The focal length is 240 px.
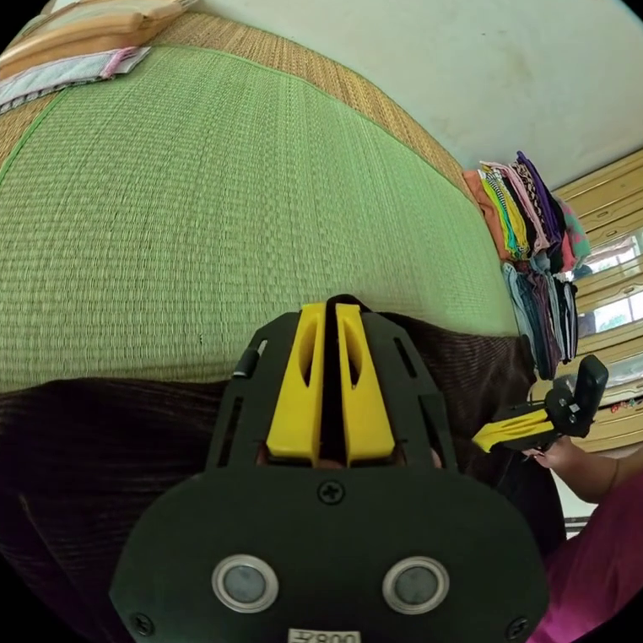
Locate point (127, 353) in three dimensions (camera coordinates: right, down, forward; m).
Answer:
(-0.218, 0.038, 0.213)

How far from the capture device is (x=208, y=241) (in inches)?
11.73

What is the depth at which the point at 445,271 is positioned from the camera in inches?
27.35

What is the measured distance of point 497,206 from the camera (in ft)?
4.129

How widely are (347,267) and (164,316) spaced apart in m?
0.317

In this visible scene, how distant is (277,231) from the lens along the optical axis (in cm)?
36.6

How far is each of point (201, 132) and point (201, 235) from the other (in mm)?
227

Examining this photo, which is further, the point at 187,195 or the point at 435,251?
the point at 435,251

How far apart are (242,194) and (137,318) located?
248 mm

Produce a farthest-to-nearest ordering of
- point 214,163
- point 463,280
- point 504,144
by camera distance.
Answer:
point 504,144 > point 463,280 > point 214,163

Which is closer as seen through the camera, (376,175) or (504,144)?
(376,175)

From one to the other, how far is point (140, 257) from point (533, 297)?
5.844 feet

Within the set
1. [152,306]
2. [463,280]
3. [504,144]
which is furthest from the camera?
[504,144]

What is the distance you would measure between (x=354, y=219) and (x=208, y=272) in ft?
1.095

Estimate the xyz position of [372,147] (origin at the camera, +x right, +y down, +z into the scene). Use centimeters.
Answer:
(16.0, -56.1, 62.9)

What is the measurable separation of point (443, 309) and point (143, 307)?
2.226ft

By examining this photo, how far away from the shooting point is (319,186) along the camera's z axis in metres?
0.446

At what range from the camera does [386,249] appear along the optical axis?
1.723 ft

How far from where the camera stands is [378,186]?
57.8 centimetres

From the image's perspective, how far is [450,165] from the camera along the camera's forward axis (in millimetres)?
1219

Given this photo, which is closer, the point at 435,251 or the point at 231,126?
the point at 231,126

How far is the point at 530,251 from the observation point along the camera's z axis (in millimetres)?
1243

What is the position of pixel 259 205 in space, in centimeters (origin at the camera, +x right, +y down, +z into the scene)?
(-10.4, -19.1, 35.7)
